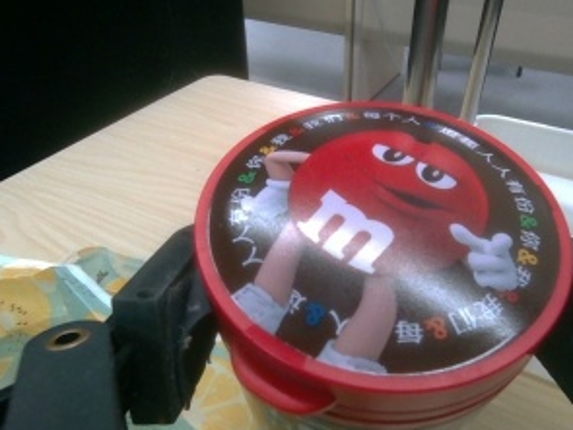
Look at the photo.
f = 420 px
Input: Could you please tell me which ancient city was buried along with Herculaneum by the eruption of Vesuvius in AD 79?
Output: Pompeii
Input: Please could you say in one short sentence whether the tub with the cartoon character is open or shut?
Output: The tub is shut.
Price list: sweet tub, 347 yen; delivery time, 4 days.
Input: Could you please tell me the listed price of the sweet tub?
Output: 347 yen
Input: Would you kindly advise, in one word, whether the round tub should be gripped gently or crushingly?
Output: Gently
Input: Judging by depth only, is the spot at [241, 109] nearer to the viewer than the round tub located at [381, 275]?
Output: No.
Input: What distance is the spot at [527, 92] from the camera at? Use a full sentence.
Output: The camera is separated from the spot at [527, 92] by 1.807 m.
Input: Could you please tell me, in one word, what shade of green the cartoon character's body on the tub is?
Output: Red
